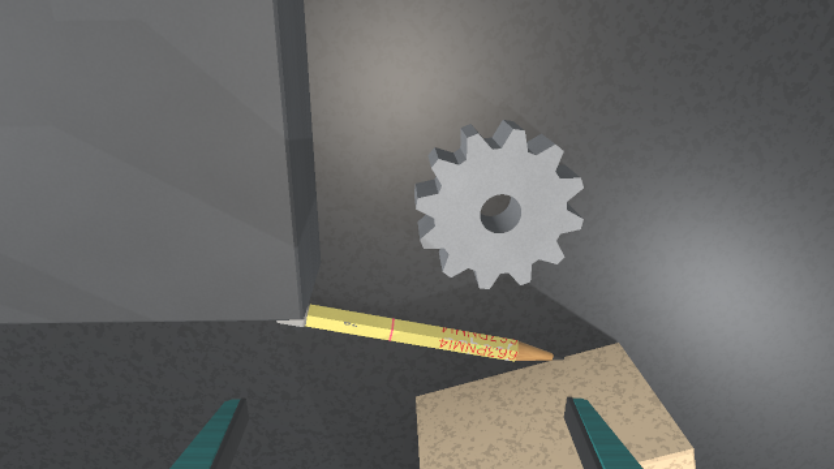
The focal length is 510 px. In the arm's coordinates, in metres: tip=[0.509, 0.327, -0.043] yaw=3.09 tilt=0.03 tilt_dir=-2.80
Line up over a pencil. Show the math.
Pencil: pixel (420, 334)
Going straight down, the gripper lands at: (403, 305)
Gap right in the picture ≈ 0.005 m
Gap up in the picture ≈ -0.008 m
Picture right, in the arm's axes = (cos(yaw), sin(yaw)) = (cos(3.09), sin(3.09)) = (-0.999, 0.052)
Picture up, in the arm's axes = (-sin(yaw), cos(yaw)) = (-0.052, -0.999)
Move = gap right × picture right + gap up × picture up = 0.005 × (-0.999, 0.052) + (-0.008) × (-0.052, -0.999) = (-0.005, 0.008) m
Goal = tip + move = (0.509, 0.327) + (-0.005, 0.008) = (0.504, 0.335) m
Distance to move = √((-0.005)² + 0.008²) = 0.009 m
Lined up already (within 0.02 m)? 0.009 < 0.02, so yes
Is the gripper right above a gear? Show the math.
Gear: pixel (510, 228)
Going straight down, the gripper lands at: (403, 305)
Gap right in the picture ≈ 0.034 m
Gap up in the picture ≈ 0.037 m
Picture right, in the arm's axes = (cos(yaw), sin(yaw)) = (cos(3.09), sin(3.09)) = (-0.999, 0.052)
Picture up, in the arm's axes = (-sin(yaw), cos(yaw)) = (-0.052, -0.999)
Move = gap right × picture right + gap up × picture up = 0.034 × (-0.999, 0.052) + 0.037 × (-0.052, -0.999) = (-0.036, -0.035) m
Goal = tip + move = (0.509, 0.327) + (-0.036, -0.035) = (0.473, 0.292) m
Distance to move = √((-0.036)² + (-0.035)²) = 0.050 m
Lined up (within 0.02 m)? 0.050 ≥ 0.02, so no
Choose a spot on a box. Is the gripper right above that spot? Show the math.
Box: pixel (155, 162)
Going straight down, the gripper lands at: (403, 305)
Gap right in the picture ≈ -0.063 m
Gap up in the picture ≈ 0.066 m
Picture right, in the arm's axes = (cos(yaw), sin(yaw)) = (cos(3.09), sin(3.09)) = (-0.999, 0.052)
Picture up, in the arm's axes = (-sin(yaw), cos(yaw)) = (-0.052, -0.999)
Move = gap right × picture right + gap up × picture up = -0.063 × (-0.999, 0.052) + 0.066 × (-0.052, -0.999) = (0.060, -0.069) m
Goal = tip + move = (0.509, 0.327) + (0.060, -0.069) = (0.569, 0.258) m
Distance to move = √(0.060² + (-0.069)²) = 0.091 m
Lined up (within 0.02 m)? 0.091 ≥ 0.02, so no
